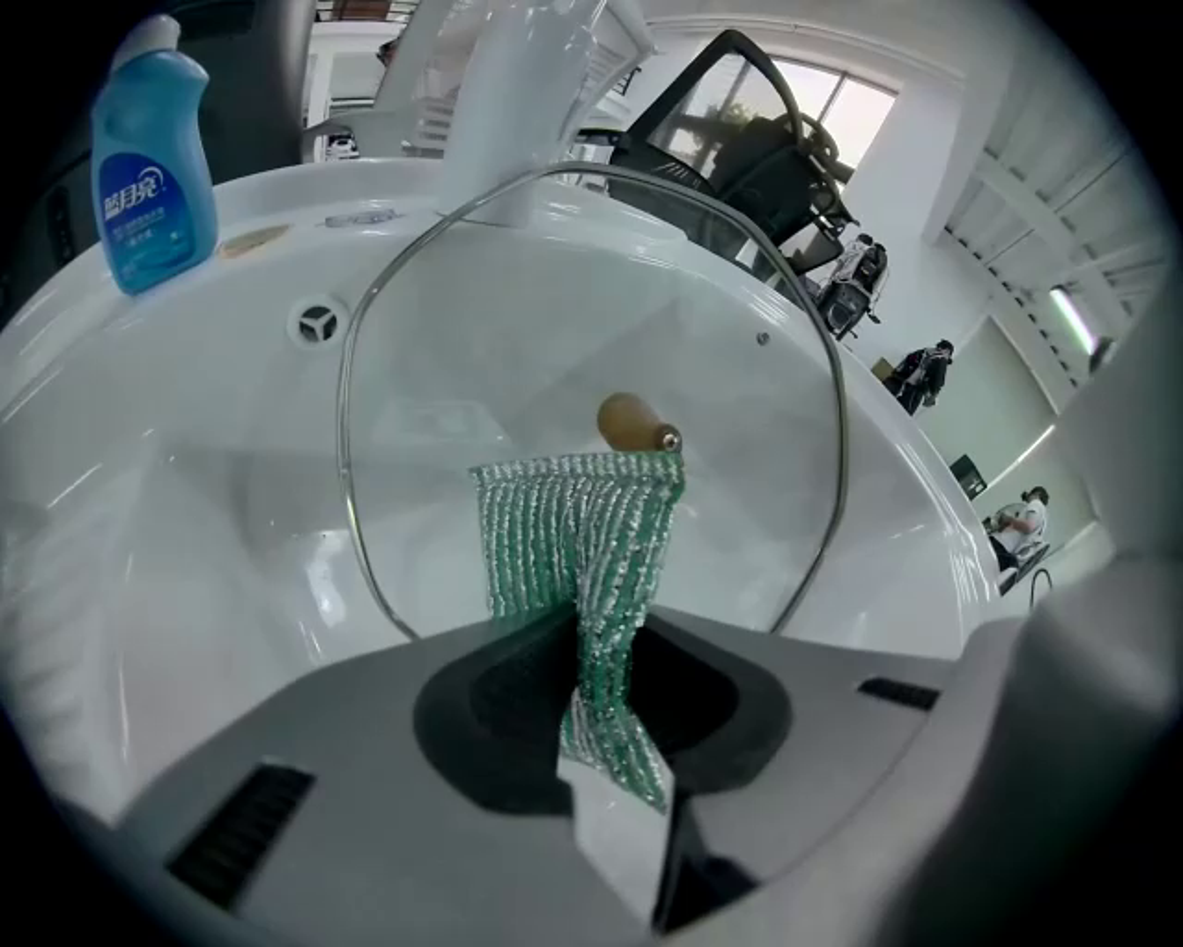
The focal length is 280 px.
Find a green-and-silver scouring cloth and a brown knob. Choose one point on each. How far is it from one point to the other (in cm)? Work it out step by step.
Green-and-silver scouring cloth: at (583, 529), depth ≈ 8.6 cm
Brown knob: at (634, 422), depth ≈ 16.5 cm
Gap across the image ≈ 5.5 cm
Depth gap = 16.5 − 8.6 = 7.9 cm
Straight-line distance = √(gap across the image² + depth gap²) = √(5.5² + 7.9²) = 9.6 cm
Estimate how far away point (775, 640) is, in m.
0.059
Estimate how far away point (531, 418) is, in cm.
20.0
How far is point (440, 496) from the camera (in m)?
0.170
